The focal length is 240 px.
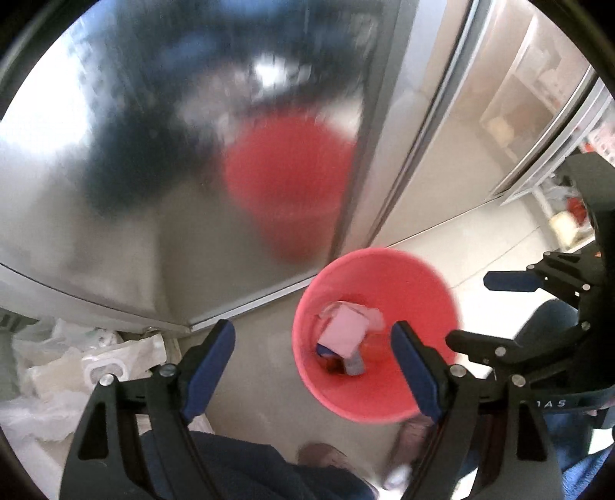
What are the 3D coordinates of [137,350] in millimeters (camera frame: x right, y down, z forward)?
(-270, 143, 273)

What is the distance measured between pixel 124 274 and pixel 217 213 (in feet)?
0.402

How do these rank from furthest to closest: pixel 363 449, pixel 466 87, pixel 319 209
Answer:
pixel 363 449, pixel 319 209, pixel 466 87

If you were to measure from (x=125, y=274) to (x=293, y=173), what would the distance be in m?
0.189

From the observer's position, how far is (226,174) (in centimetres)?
14.3

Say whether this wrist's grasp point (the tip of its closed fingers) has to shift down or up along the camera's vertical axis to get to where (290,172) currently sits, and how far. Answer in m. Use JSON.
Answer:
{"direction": "up", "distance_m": 0.099}

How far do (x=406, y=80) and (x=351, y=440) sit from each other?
1.753ft

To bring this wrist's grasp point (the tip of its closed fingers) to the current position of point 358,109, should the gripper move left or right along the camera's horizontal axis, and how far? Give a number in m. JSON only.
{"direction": "right", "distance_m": 0.032}

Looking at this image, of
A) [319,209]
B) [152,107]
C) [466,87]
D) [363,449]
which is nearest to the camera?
[152,107]

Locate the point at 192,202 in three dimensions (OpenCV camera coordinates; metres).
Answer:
(-0.086, -0.041, 0.153)

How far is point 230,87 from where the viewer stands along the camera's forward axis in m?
0.088

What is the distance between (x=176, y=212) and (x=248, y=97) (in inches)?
3.94

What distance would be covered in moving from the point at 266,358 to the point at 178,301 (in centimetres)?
21.2

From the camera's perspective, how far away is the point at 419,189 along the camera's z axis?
0.849ft

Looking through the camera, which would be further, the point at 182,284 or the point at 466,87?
the point at 182,284

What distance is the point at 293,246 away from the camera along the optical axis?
29.2 cm

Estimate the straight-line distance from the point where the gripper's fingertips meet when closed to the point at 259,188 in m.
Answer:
0.104

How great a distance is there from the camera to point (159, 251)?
18.2 cm

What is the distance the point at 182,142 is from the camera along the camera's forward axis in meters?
0.104

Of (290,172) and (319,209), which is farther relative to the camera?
(319,209)

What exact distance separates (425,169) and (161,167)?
24.0 centimetres

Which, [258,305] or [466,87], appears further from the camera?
[258,305]

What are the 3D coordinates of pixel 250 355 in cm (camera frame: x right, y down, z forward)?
(-11.8, 19.0, 42.5)

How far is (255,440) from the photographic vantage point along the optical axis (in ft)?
1.152

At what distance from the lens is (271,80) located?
9.3 cm

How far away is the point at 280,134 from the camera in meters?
0.130

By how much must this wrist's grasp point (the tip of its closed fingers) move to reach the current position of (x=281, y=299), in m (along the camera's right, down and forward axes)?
(-0.058, 0.046, 0.329)
